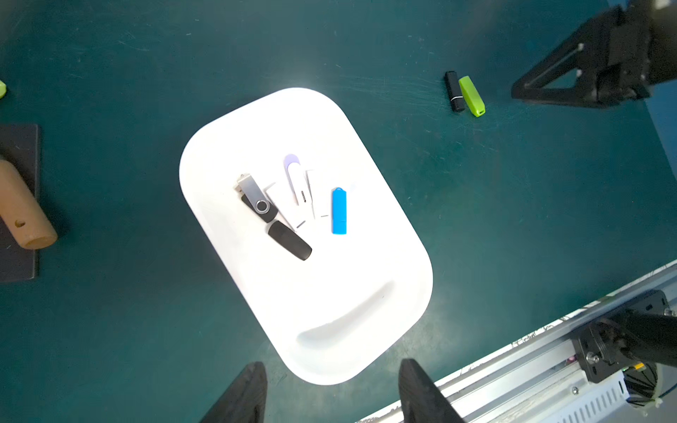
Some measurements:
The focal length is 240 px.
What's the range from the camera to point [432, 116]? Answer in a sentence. Point [432, 116] appears at a camera distance of 33.2 cm.
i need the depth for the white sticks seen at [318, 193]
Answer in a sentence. The scene depth at the white sticks seen at [318, 193] is 28.1 cm.
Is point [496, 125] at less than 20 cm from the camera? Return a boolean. False
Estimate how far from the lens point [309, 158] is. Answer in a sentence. Seen from the camera, point [309, 158] lies at a depth of 28.4 cm.
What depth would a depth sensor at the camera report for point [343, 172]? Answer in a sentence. The distance from the camera to point [343, 172] is 28.8 cm.
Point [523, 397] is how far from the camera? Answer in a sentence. The z-distance from the camera to point [523, 397] is 30.9 cm.
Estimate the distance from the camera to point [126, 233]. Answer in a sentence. From the viewpoint of this photo, point [126, 233] is 23.8 cm away.
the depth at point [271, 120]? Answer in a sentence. In this image, the depth of point [271, 120] is roughly 25.1 cm.
